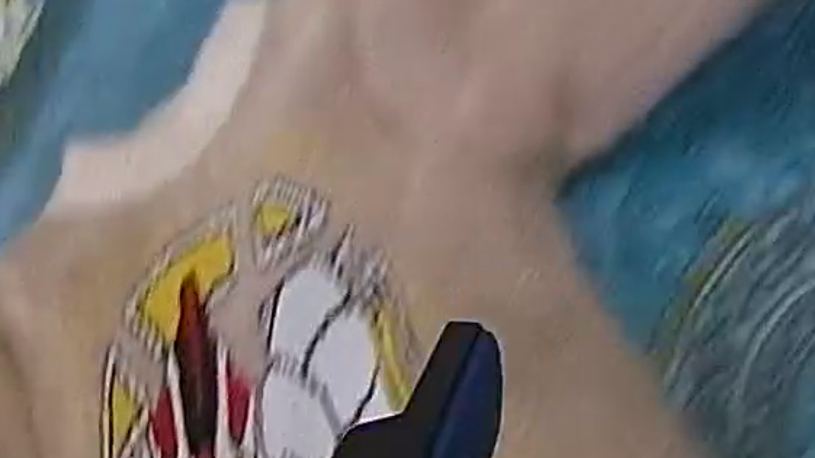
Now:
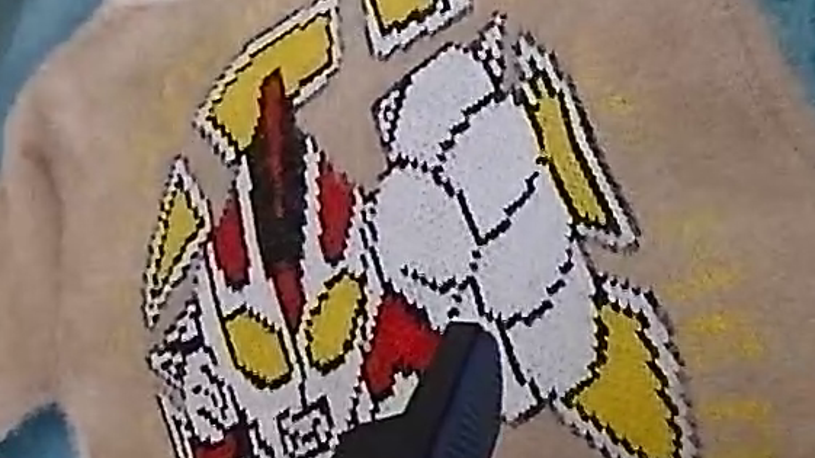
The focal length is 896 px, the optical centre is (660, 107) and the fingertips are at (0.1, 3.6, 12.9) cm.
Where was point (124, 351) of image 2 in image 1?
out of view
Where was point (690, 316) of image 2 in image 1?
out of view
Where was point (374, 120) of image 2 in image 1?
[259, 322]
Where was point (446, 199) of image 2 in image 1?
[312, 395]
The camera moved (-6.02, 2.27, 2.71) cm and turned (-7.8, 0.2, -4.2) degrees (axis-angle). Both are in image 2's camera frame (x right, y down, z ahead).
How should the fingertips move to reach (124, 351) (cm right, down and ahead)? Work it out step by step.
Same point in image 1: out of view, so can't triangulate
Estimated depth: about 28.1 cm
Right of the camera: about -19.9 cm
Down from the camera: about 9.0 cm
From the fingertips = (right, down, depth) - fingertips = (-19.9, 9.0, 28.1) - (0.1, 3.6, 12.9) = (-20.0, 5.4, 15.2) cm
Between the fingers? no
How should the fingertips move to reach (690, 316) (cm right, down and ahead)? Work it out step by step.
Same point in image 1: out of view, so can't triangulate
Estimated depth: about 21.1 cm
Right of the camera = (x - centre x) * depth / focal length = (690 - 660) * 21.1 / 896 = 0.7 cm
Down from the camera = (y - centre y) * depth / focal length = (316 - 107) * 21.1 / 896 = 4.9 cm
From the fingertips = (right, down, depth) - fingertips = (0.7, 4.9, 21.1) - (0.1, 3.6, 12.9) = (0.6, 1.3, 8.2) cm
Between the fingers? no
